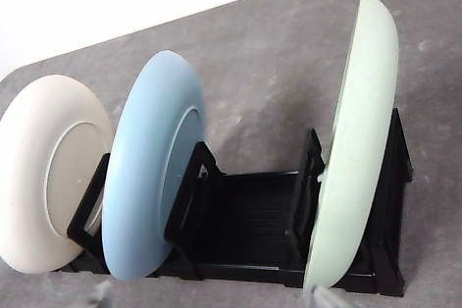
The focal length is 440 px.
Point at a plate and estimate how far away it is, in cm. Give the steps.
Position in the image: (52, 137)
Edges: (16, 269), (70, 77)
Size in pixels = sqrt((70 - 16)^2 + (269 - 77)^2) = 199 px
Real size: about 18.5 cm
Distance from the camera = focal length * real size / size in pixels = 440 * 18.5 / 199 = 40.9 cm
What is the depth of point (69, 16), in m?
0.82
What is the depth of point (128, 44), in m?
0.78
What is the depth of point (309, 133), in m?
0.36
